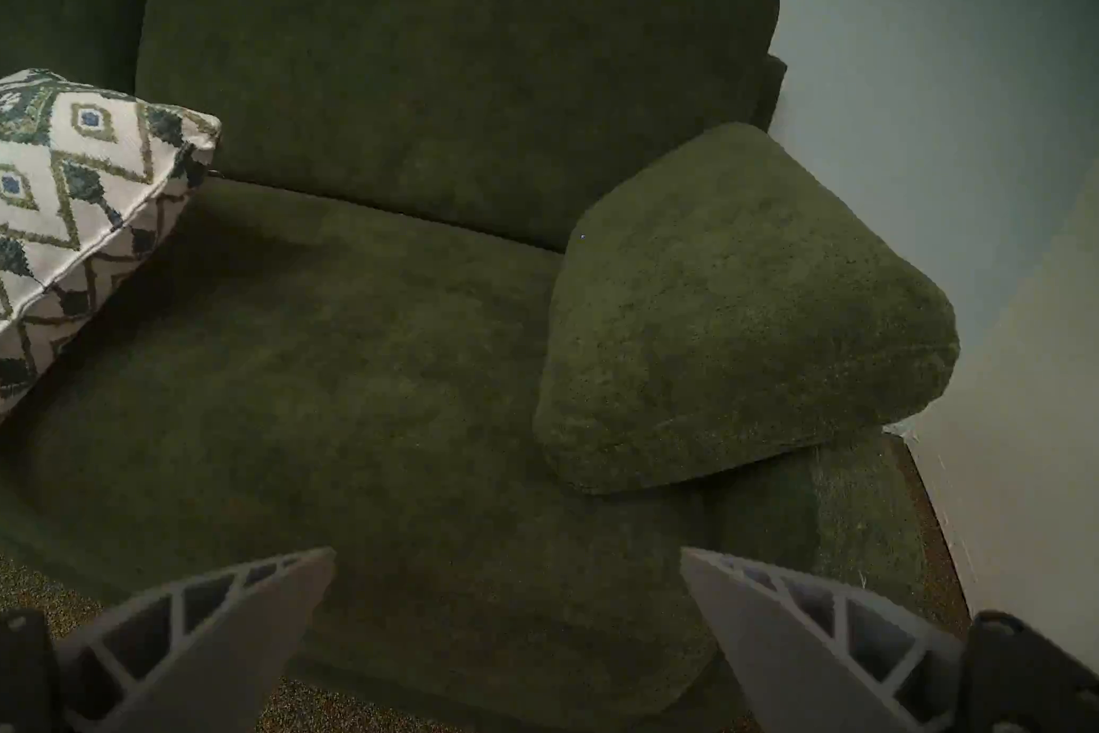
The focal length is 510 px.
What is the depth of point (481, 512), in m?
0.410
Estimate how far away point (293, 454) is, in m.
0.422
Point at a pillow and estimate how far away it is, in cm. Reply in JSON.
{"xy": [736, 324], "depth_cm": 31.5}
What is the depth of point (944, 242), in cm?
104.0
